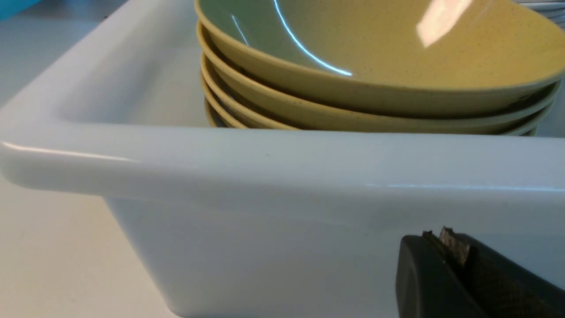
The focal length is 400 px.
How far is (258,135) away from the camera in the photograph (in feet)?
0.428

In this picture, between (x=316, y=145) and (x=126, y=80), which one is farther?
(x=126, y=80)

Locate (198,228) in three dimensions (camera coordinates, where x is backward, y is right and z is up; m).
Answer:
(-0.168, -0.036, -0.027)

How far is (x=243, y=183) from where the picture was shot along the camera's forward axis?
0.119m

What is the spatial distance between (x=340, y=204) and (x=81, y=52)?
15.4 cm

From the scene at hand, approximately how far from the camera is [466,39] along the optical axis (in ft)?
0.950

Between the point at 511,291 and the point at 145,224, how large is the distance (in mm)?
140

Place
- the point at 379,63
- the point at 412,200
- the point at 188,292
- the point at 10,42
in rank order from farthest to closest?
the point at 10,42 → the point at 379,63 → the point at 188,292 → the point at 412,200

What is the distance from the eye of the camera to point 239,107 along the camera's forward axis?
0.665ft

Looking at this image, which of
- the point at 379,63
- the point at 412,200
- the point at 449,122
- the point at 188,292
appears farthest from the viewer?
the point at 379,63

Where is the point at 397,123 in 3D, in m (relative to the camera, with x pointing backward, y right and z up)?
(-0.167, 0.047, 0.017)

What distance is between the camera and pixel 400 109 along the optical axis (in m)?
0.166

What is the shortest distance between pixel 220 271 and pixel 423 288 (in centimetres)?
12.4

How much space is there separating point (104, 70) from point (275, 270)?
0.409 feet

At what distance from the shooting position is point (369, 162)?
120 millimetres

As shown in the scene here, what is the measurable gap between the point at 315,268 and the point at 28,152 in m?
0.119

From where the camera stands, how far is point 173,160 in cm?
12.3

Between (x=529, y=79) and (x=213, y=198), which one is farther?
(x=529, y=79)

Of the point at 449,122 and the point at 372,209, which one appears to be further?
the point at 449,122

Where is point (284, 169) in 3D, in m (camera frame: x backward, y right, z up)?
(-0.119, 0.000, -0.002)

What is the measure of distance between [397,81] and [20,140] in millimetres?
252

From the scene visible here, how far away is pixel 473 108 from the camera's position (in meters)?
0.168

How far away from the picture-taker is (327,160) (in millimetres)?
121
